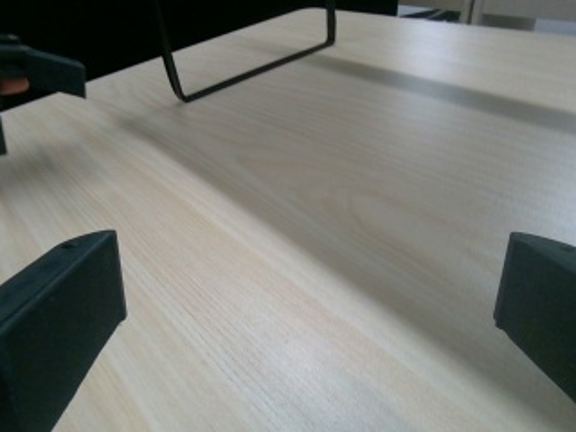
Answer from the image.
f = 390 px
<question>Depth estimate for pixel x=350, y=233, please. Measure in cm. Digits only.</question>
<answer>25.0</answer>
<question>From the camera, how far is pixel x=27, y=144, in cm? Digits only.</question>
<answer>41.4</answer>
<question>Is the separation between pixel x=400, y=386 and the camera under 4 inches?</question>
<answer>No.</answer>
